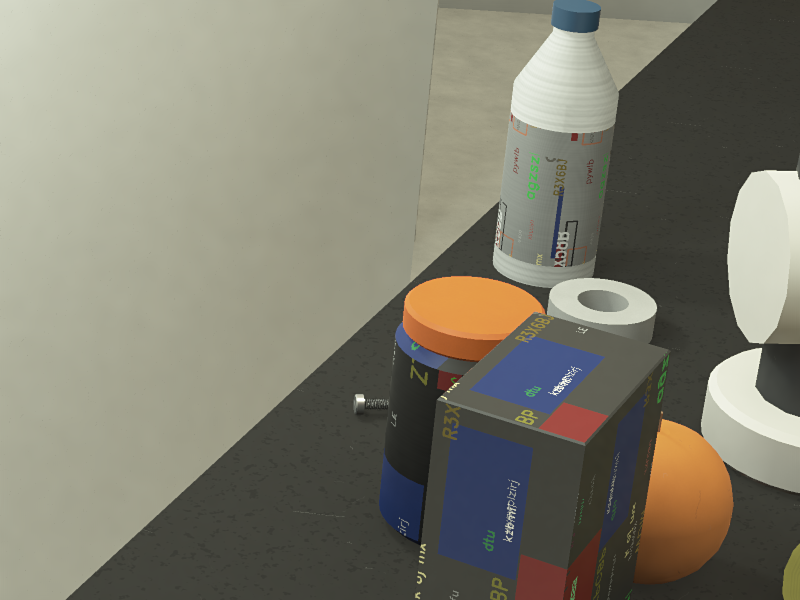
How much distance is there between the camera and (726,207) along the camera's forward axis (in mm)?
1433

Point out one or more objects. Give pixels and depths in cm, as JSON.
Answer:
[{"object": "bottle", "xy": [557, 154], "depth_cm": 123.8}]

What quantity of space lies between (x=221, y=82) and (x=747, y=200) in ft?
2.524

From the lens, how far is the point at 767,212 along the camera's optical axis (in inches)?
40.90

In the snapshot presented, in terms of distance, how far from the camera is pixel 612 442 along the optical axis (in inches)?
30.65

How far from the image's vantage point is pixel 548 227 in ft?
4.132

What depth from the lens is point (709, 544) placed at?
37.02 inches

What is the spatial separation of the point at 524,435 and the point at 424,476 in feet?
0.690

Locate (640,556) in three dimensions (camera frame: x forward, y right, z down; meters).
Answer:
(0.932, 0.113, 0.121)

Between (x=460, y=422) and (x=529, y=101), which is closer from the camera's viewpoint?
(x=460, y=422)

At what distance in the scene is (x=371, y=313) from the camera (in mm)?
2257

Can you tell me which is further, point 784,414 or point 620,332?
point 620,332

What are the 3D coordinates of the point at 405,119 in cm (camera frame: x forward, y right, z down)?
(220.6, 0.6, -20.2)

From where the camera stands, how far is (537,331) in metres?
0.829

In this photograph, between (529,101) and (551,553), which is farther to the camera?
(529,101)

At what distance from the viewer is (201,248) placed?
5.863ft

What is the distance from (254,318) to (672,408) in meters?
0.857

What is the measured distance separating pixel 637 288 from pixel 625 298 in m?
0.019
